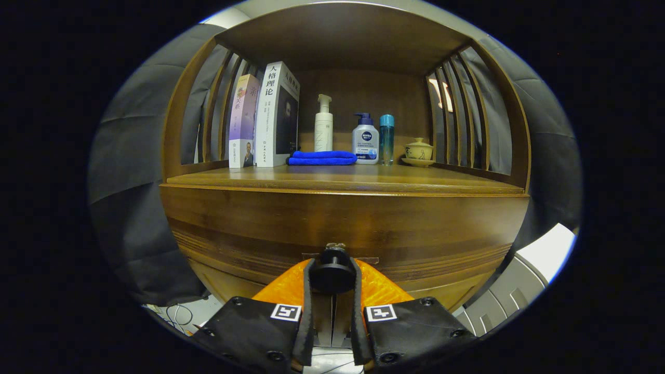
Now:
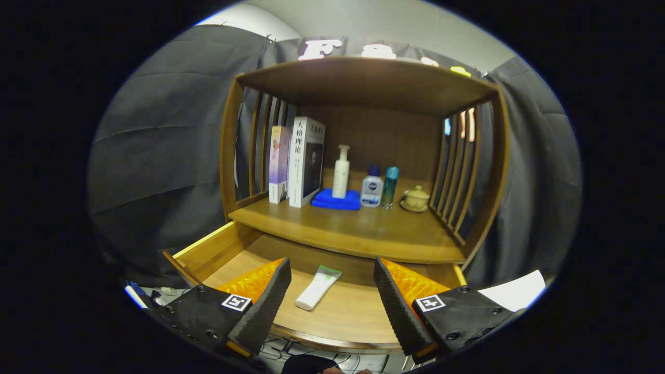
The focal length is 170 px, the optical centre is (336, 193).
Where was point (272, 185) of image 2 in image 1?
[233, 142]
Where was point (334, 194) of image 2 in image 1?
[318, 149]
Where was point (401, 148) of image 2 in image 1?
[387, 105]
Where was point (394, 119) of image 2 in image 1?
[374, 78]
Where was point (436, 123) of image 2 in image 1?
[419, 82]
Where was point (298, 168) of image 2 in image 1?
[269, 113]
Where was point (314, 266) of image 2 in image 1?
hidden
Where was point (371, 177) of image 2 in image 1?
[362, 126]
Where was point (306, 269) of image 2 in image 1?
hidden
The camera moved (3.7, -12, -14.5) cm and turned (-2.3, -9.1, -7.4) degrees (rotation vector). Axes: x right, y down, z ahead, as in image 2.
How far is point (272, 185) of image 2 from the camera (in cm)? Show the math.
Same point in image 1: (233, 142)
Lens distortion: too large to triangulate
Depth ~ 44.1 cm
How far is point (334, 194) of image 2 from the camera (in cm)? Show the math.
Same point in image 1: (318, 149)
Lens distortion: too large to triangulate
Depth ~ 51.7 cm
